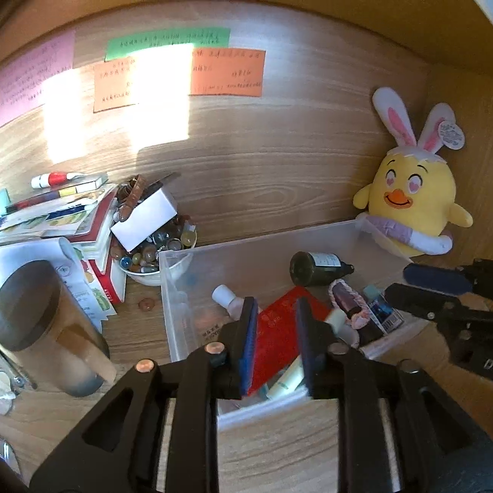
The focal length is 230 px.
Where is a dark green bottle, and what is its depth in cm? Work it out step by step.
Pixel: (310, 269)
Edges: (321, 253), (321, 285)
Size in pixels = 285 - 253 = 32 px
Actual size: about 3.7 cm
Distance from the camera = focal length * actual size / size in pixels = 230 * 3.7 / 32 = 26.6 cm
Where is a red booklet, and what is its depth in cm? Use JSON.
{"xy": [277, 350], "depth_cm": 19.0}
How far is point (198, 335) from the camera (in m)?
0.213
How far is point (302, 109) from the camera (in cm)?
27.8
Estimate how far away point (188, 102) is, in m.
0.220
